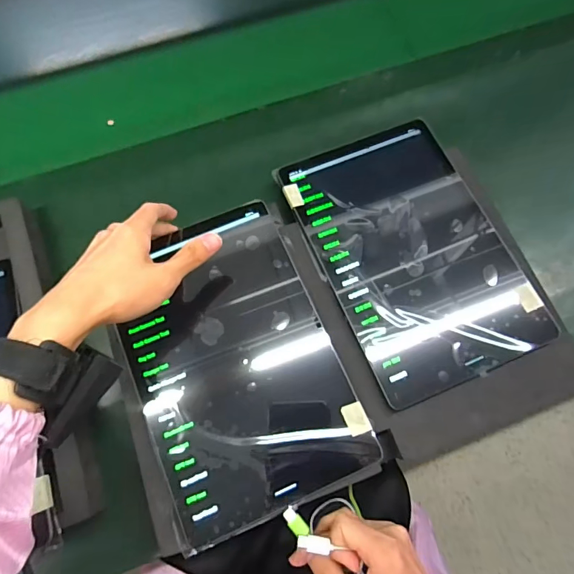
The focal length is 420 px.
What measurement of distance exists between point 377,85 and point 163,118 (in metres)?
0.26

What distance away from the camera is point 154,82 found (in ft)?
1.68

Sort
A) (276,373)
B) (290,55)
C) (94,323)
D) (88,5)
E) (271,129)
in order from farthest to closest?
(88,5)
(290,55)
(271,129)
(276,373)
(94,323)

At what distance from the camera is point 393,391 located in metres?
0.36

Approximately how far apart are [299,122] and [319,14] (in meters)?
0.14

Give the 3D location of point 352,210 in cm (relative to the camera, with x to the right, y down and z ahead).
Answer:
(6.3, -7.4, 41.3)

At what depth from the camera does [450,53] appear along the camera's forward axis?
0.50m

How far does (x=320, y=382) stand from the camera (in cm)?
36.0

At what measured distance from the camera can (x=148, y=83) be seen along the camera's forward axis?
0.51 metres

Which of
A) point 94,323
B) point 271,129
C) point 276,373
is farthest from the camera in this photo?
point 271,129

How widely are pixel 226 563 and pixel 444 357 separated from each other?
0.37 metres

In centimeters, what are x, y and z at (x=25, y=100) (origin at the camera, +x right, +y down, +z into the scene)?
(-29.9, -21.3, 48.1)

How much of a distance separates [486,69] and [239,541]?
640 mm

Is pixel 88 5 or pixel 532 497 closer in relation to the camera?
pixel 88 5

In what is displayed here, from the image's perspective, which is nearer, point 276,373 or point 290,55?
point 276,373

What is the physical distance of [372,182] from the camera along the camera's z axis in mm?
422

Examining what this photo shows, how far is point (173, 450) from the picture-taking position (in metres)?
0.34

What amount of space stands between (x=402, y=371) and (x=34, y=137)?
465 mm

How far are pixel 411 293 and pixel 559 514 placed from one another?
3.261 feet

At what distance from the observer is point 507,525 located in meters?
1.02

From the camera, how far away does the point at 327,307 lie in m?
0.38

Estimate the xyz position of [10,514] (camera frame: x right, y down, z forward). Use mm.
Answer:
(-146, 120, 221)
